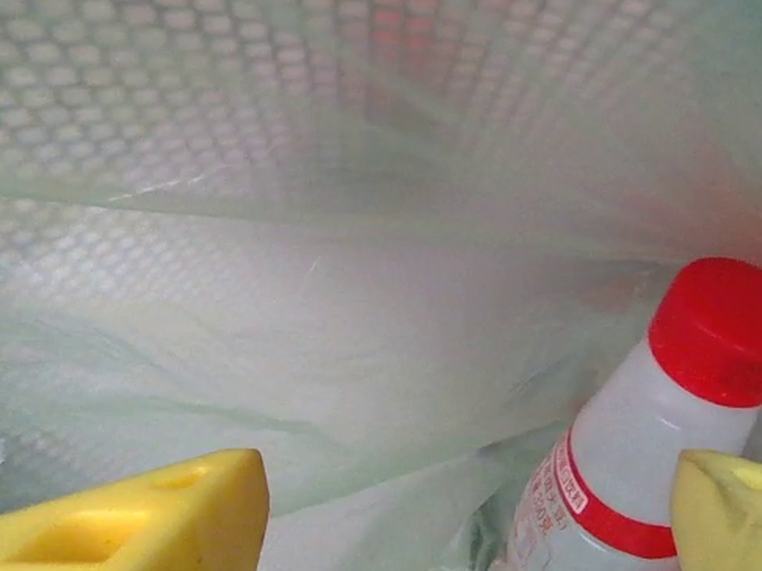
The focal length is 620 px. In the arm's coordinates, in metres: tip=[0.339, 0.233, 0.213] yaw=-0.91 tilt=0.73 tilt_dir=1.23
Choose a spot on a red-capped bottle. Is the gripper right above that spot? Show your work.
Red-capped bottle: at (637, 465)
Spot straight below the gripper: (593, 422)
Gap right in the image ≈ 0.011 m
Gap up in the image ≈ -0.010 m
Image right, in the arm's axes = (cos(yaw), sin(yaw)) = (cos(-0.91), sin(-0.91)) = (0.614, -0.790)
Image up, in the arm's axes = (-sin(yaw), cos(yaw)) = (0.790, 0.614)
Move = gap right × image right + gap up × image up = 0.011 × (0.614, -0.790) + (-0.010) × (0.790, 0.614) = (-0.001, -0.015) m
Goal = tip + move = (0.339, 0.233) + (-0.001, -0.015) = (0.338, 0.218) m
Length of the move = √((-0.001)² + (-0.015)²) = 0.015 m
Lined up (within 0.02 m)? 0.015 < 0.02, so yes
